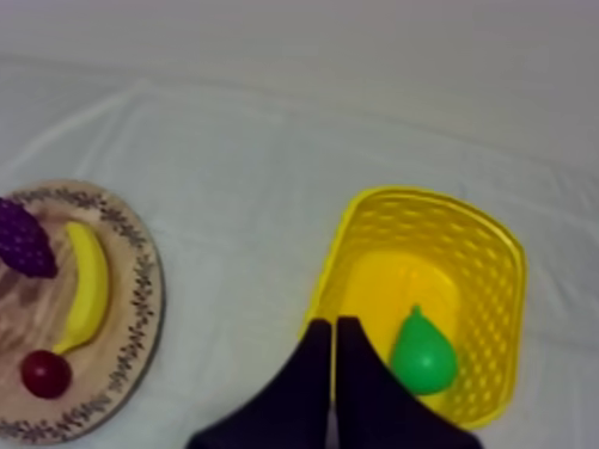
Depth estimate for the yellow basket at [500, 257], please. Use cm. 42.0 centimeters
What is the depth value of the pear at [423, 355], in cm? 39.8 centimeters
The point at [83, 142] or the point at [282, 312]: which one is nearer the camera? the point at [282, 312]
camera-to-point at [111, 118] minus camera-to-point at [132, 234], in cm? 9.2 centimeters
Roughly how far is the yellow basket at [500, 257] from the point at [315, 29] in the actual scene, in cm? 33.9 centimeters
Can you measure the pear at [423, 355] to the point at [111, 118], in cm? 47.8 centimeters
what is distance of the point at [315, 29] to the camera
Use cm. 52.7 centimeters
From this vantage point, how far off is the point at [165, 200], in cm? 51.8 centimeters
